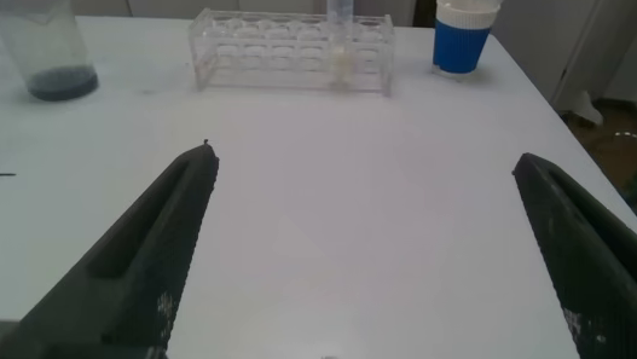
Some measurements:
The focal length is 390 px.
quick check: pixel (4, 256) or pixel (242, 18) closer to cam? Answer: pixel (4, 256)
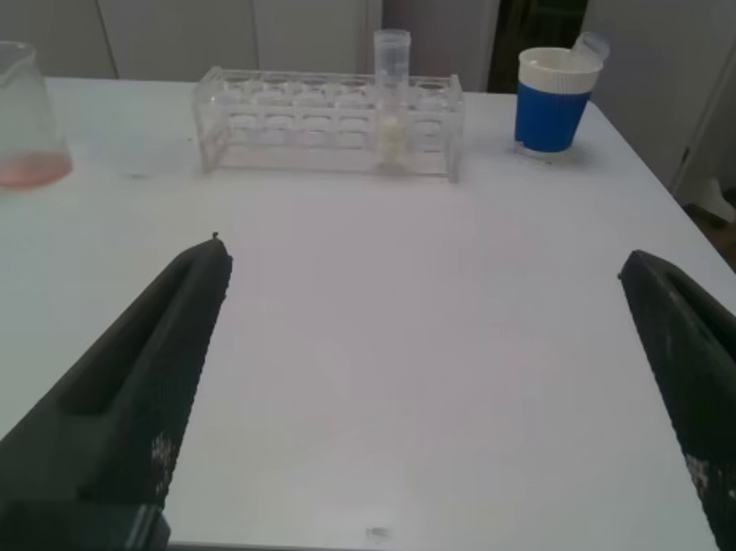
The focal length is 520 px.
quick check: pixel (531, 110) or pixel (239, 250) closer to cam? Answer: pixel (239, 250)
